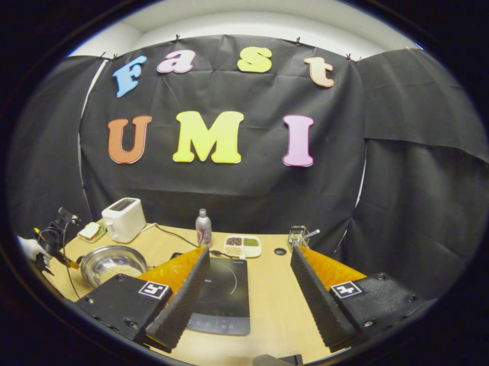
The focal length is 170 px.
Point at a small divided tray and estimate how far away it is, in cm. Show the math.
Location: (241, 245)
Edge pixels: (223, 245), (261, 247)
Span in pixels = sqrt((261 - 223)^2 + (247 - 245)^2) = 38 px
Physical span: about 16.1 cm
Distance = focal length * physical span / span in pixels = 170 * 16.1 / 38 = 72.0 cm
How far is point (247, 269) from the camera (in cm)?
53.3
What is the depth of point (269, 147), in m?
0.803
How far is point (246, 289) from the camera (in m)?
0.390
